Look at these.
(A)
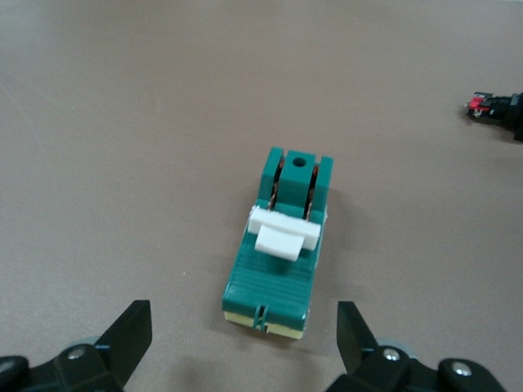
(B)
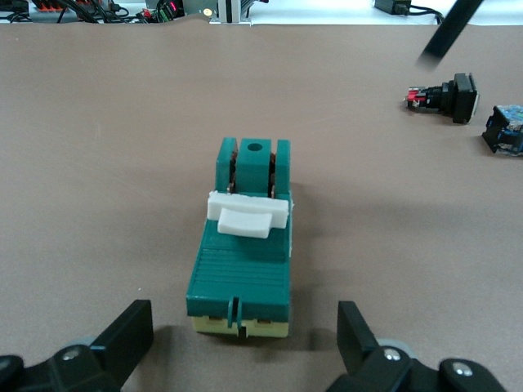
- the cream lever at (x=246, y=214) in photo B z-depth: 0.146 m
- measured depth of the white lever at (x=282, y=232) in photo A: 0.165 m
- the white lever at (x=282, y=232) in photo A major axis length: 0.038 m
